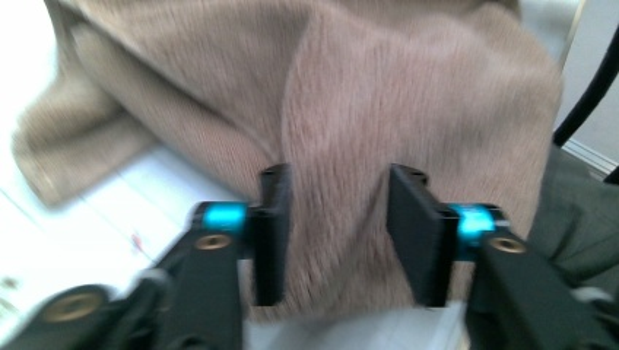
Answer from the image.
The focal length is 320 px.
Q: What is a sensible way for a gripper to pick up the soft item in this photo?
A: Pinch a raised fold, then lift slowly.
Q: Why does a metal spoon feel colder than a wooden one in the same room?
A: Metal conducts heat away from your hand faster than wood does.
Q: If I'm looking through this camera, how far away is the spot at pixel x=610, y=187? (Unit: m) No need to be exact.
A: Approximately 0.31 m
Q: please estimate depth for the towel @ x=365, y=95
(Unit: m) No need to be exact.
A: Approximately 0.12 m
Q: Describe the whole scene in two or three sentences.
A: A crumpled brown cloth lies over a pale surface, with folds running across it. Two dark gripper fingers with bright blue patches reach in from the bottom of the view. Dark grey fabric and part of a black cable or rod are visible on the right.
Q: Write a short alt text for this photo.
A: Two black gripper fingers reach toward a rumpled brown cloth on a light surface.
